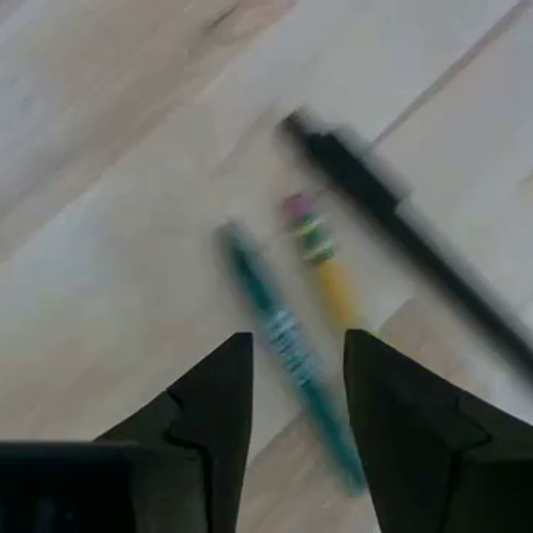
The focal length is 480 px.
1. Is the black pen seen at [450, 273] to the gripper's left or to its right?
Easy: right.
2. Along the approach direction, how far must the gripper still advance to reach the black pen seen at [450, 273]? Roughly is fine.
0.04 meters or so.
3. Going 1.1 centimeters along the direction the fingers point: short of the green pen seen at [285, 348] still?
yes
